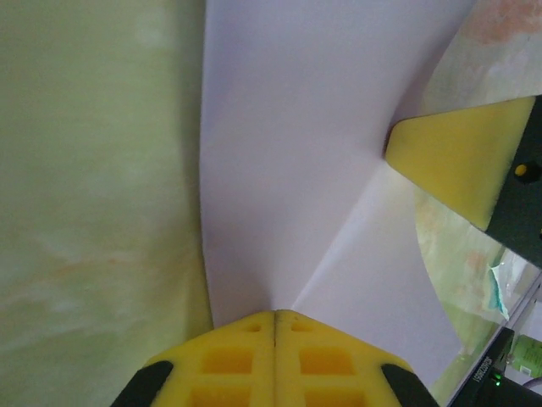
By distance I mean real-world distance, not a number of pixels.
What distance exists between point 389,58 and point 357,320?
0.313ft

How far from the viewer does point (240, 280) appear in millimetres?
83

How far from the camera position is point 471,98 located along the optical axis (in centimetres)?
16.2

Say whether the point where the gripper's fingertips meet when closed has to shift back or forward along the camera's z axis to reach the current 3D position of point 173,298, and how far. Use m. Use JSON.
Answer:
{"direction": "back", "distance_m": 0.024}

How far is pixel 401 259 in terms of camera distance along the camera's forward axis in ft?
0.48

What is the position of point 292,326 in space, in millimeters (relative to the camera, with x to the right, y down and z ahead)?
(5, 30, 80)

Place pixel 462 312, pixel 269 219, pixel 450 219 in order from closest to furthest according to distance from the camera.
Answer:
pixel 269 219 → pixel 450 219 → pixel 462 312

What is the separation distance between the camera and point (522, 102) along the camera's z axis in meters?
0.08

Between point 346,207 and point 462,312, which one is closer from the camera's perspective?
point 346,207

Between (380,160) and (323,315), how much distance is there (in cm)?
5.7

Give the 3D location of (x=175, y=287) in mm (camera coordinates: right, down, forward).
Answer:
(-20, 18, 71)

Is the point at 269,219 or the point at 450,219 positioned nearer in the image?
the point at 269,219

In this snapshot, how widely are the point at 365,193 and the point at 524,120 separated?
1.85 inches

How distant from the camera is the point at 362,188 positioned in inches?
4.38

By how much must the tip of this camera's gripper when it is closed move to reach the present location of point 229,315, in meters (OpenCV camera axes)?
(-0.011, -0.002, -0.013)

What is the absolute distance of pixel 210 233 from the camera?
0.241ft

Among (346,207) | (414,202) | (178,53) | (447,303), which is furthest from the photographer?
(447,303)

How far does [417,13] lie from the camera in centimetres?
10.9

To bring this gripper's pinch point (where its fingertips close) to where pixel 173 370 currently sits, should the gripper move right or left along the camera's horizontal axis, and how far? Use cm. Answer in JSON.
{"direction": "left", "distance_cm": 1.9}

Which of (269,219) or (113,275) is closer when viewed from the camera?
(113,275)

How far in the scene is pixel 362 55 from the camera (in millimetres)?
94

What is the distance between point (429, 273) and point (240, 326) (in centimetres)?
13.2

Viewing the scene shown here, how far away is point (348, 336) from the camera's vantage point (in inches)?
2.93

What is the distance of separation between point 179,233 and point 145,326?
20 millimetres

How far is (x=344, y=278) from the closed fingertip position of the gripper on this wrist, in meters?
0.03

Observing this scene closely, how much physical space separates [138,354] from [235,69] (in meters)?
0.06

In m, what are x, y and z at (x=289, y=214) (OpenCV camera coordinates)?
(0.005, 0.003, 0.089)
